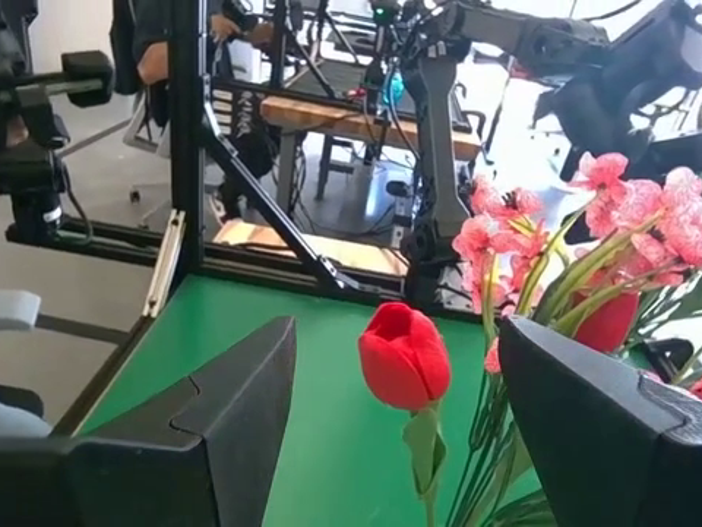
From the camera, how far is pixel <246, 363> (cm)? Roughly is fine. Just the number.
8

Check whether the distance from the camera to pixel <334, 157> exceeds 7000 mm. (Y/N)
N

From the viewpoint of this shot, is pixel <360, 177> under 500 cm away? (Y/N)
Y

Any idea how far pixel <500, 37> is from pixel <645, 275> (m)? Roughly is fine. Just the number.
0.41

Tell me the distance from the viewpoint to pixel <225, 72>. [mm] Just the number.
1760

